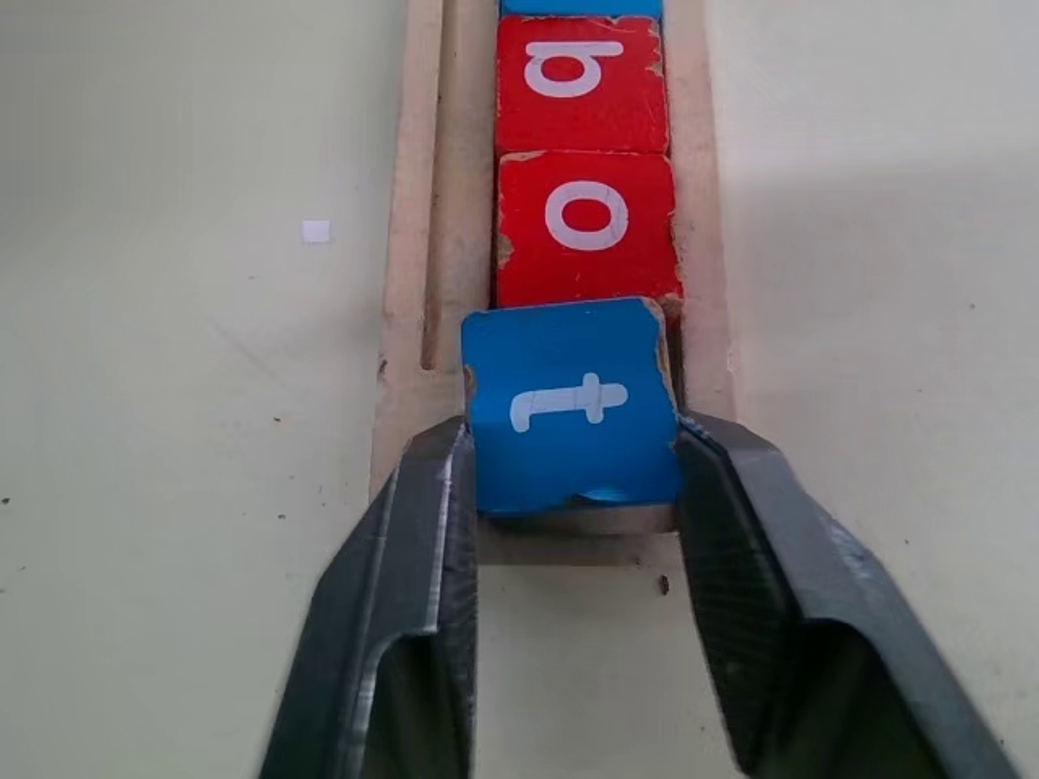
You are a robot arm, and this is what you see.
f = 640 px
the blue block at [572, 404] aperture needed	30 mm
